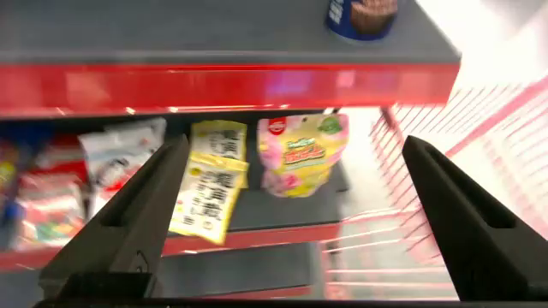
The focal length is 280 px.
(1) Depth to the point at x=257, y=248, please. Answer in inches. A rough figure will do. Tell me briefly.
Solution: 38 inches, roughly.
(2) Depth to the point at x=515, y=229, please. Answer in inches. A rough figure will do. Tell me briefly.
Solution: 3 inches, roughly.
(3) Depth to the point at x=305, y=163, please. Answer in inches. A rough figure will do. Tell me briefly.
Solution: 22 inches, roughly.
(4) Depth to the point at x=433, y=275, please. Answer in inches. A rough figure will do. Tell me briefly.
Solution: 41 inches, roughly.
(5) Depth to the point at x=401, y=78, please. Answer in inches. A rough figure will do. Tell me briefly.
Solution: 10 inches, roughly.
